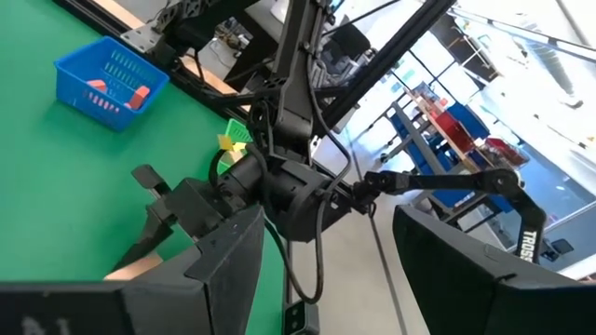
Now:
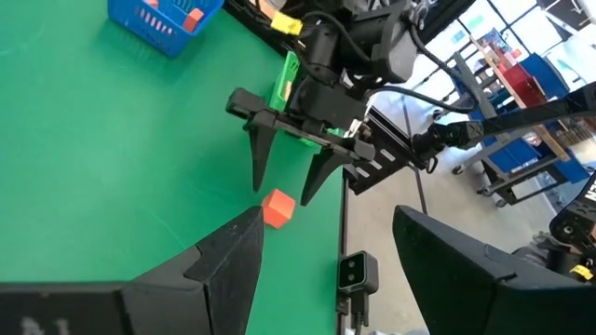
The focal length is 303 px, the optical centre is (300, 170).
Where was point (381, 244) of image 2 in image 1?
[341, 289]
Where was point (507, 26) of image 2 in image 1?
[434, 78]
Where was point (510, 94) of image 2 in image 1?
[443, 137]
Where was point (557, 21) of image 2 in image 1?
[472, 75]
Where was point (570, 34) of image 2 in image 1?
[484, 85]
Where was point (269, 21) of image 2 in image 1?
[214, 91]
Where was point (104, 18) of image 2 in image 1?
[52, 100]
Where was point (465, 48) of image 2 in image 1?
[401, 98]
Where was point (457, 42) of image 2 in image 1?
[395, 92]
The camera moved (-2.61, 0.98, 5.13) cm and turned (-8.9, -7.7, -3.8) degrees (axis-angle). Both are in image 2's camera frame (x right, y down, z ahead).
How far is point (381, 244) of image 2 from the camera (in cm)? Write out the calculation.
Match in image 1: (341, 289)
Lens distortion: small
Corrected for the turn = (341, 289) rotated by (8.9, 7.7, 3.8) degrees = (374, 243)
Parallax in x = 374 - 381 = -7 px, too small to triangulate
Estimated depth ~ 187.2 cm
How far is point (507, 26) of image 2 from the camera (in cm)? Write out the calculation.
Match in image 1: (434, 78)
Lens distortion: small
Corrected for the turn = (434, 78) rotated by (8.9, 7.7, 3.8) degrees = (505, 26)
Parallax in x = 505 - 507 = -2 px, too small to triangulate
Estimated depth ~ 373.5 cm
